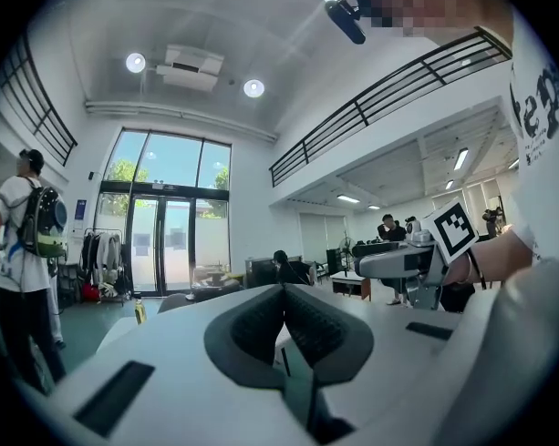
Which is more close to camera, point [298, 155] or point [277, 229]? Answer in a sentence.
The nearer one is point [298, 155].
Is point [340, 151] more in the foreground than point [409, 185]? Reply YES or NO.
YES
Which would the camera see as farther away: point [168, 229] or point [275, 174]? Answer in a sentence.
That would be point [275, 174].
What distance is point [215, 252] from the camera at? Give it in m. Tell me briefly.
Looks like 3.76 m.
